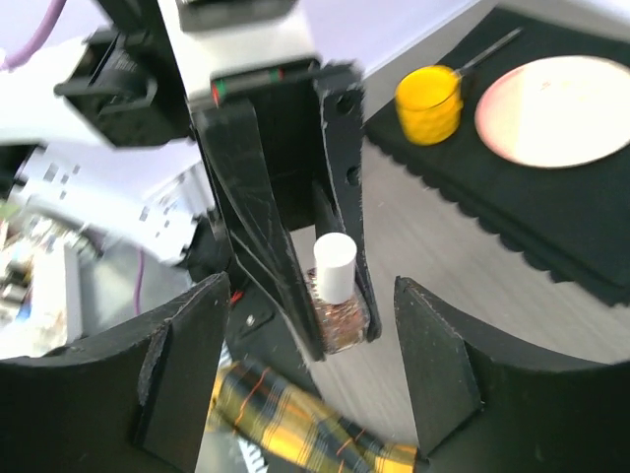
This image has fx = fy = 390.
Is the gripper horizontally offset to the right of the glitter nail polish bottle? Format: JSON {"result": false}
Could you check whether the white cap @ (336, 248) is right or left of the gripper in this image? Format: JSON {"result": "right"}
